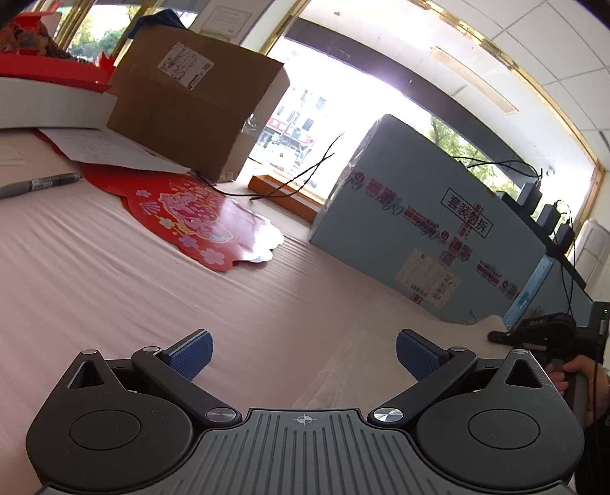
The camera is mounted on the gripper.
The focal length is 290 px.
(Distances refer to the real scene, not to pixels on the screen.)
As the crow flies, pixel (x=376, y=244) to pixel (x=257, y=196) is 280 mm.
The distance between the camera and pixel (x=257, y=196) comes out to 607 mm.
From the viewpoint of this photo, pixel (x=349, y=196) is 482 mm away.
